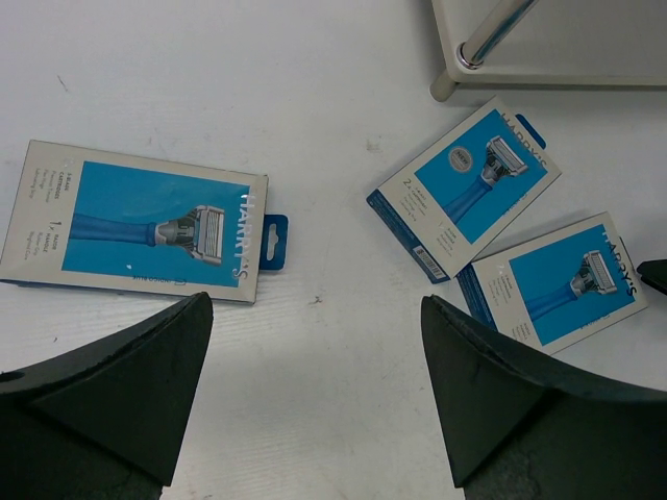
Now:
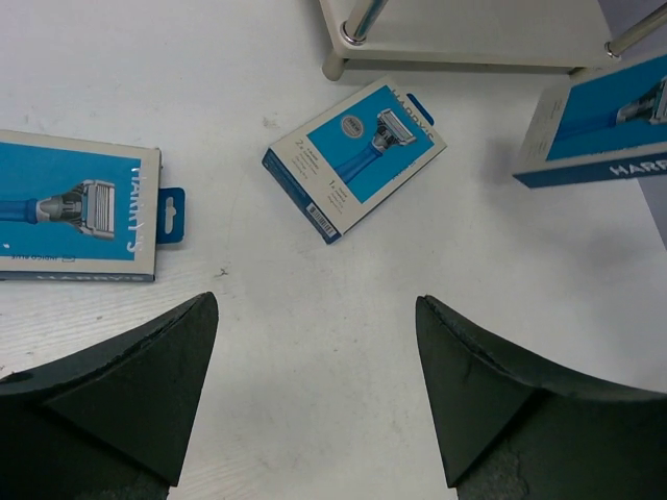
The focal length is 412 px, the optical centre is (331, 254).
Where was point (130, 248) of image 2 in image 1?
[235, 275]
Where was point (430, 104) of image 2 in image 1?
[544, 128]
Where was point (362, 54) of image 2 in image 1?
[476, 78]
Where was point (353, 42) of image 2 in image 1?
[469, 65]
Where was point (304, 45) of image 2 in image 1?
[414, 63]
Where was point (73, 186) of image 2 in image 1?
[188, 211]
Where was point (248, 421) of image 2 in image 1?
[331, 451]
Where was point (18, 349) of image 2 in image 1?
hidden
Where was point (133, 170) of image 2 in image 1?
[242, 196]
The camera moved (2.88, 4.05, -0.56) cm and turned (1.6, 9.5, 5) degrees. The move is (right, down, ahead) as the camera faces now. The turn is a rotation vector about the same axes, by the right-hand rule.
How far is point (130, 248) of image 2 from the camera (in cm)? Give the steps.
In image 1: (235, 275)
Lens distortion: small
Without the rotation = (235, 275) rotated by (-1.6, -9.5, -5) degrees = (162, 300)
Disparity in y = 300 - 248 = 52 px
Pixels from centre = 300 - 254 = 46 px
Depth = (focal length * move down - pixels from centre * move ahead) / disparity = (412 * 4.05 - 46 * (-0.56)) / 52 = (1668.6 - (-25.76)) / 52 = 1694.36 / 52 = 32.6 cm
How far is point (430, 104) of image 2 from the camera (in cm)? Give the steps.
In image 1: (544, 128)
Lens distortion: small
Without the rotation = (544, 128) rotated by (-1.6, -9.5, -5) degrees = (452, 134)
Disparity in y = 134 - 104 = 30 px
Pixels from centre = 134 - 254 = -120 px
Depth = (focal length * move down - pixels from centre * move ahead) / disparity = (412 * 4.05 - (-120) * (-0.56)) / 30 = (1668.6 - 67.2) / 30 = 1601.4 / 30 = 53.4 cm
